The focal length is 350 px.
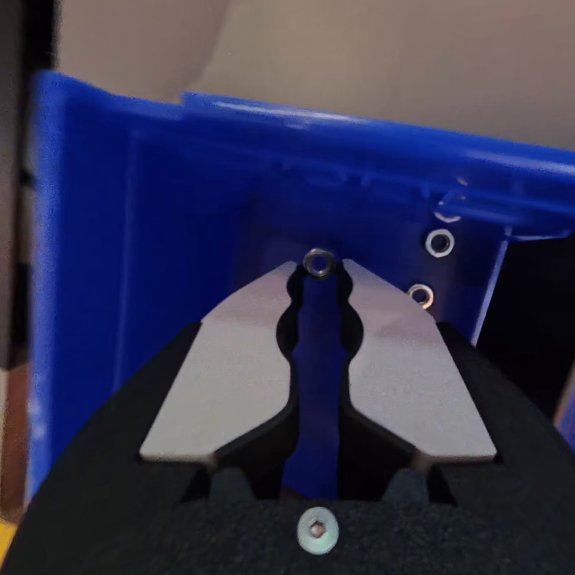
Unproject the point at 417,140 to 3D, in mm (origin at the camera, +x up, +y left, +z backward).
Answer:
(30, -28, -69)

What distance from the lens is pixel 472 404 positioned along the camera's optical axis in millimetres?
68

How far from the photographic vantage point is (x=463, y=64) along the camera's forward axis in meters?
0.15

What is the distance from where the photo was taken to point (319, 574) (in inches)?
1.74

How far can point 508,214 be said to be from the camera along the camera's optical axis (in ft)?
0.34

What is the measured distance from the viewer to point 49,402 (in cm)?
11.2

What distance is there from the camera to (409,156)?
0.07m

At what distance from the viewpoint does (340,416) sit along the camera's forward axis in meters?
0.08

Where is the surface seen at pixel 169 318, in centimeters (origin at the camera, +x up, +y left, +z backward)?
(-1.3, 4.7, -15.1)

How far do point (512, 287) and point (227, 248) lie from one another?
0.435 ft

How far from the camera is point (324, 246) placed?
17.8 cm

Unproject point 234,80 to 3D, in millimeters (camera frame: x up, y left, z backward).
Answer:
(104, 24, -178)

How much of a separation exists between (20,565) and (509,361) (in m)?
0.14

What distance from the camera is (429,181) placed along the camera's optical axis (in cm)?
8.8
